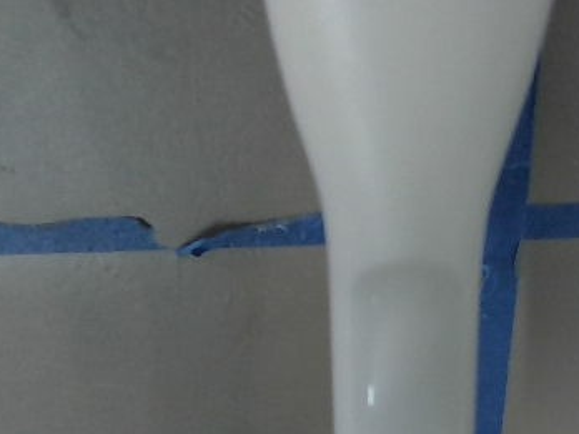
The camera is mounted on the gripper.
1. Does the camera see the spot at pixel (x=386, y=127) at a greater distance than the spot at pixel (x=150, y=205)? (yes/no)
No
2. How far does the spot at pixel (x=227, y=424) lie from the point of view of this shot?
224 millimeters
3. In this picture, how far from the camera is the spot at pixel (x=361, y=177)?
113 millimeters
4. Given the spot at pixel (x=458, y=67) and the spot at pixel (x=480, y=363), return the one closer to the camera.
The spot at pixel (x=458, y=67)
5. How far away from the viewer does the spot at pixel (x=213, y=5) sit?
158 millimeters
